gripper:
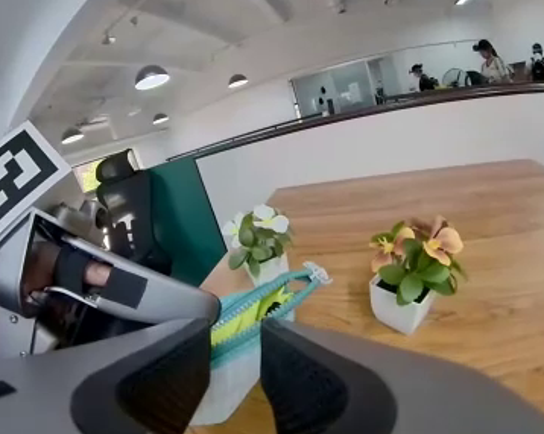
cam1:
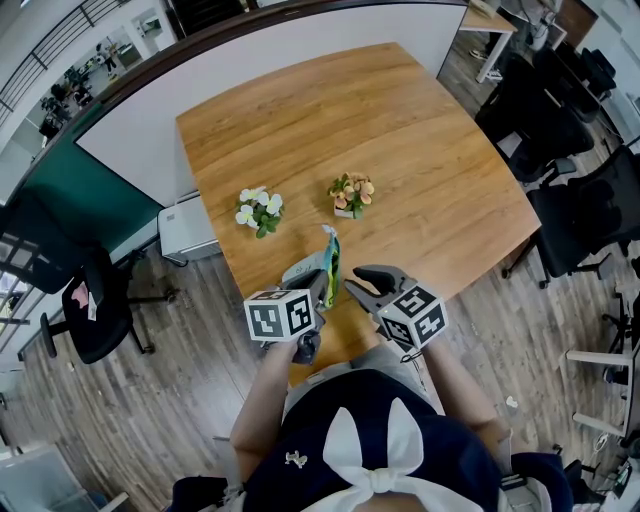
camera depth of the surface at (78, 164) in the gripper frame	4.3 meters
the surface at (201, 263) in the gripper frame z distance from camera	1.3 meters
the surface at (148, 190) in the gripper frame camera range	1.1 meters
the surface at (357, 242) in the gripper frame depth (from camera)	0.5 meters
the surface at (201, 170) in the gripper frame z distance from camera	1.0 meters
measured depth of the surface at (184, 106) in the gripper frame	5.6 meters
